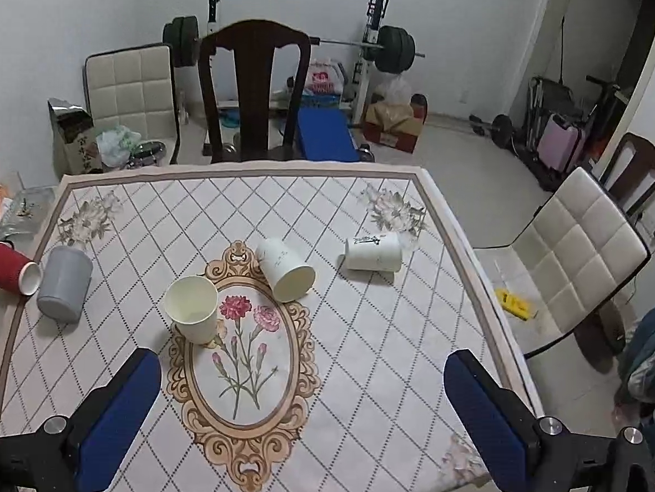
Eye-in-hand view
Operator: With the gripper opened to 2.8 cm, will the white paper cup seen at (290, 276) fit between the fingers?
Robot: no
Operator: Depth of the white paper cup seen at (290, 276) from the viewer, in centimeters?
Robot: approximately 49.8 cm
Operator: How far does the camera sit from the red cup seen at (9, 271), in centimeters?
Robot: approximately 43.6 cm
